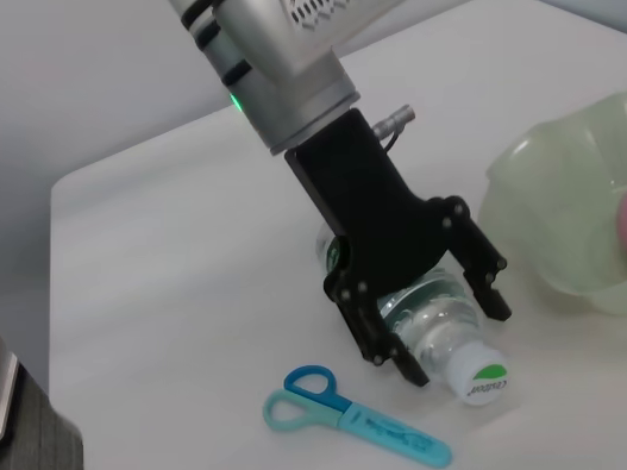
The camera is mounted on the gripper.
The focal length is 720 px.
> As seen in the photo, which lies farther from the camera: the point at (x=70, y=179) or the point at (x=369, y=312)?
the point at (x=70, y=179)
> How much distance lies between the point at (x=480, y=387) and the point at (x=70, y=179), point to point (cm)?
59.3 centimetres
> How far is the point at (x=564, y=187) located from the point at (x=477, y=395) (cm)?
18.6 centimetres
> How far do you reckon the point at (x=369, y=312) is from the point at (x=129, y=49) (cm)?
54.7 centimetres
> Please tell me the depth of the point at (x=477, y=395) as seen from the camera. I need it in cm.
39.3 centimetres
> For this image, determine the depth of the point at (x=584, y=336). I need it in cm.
42.7 centimetres
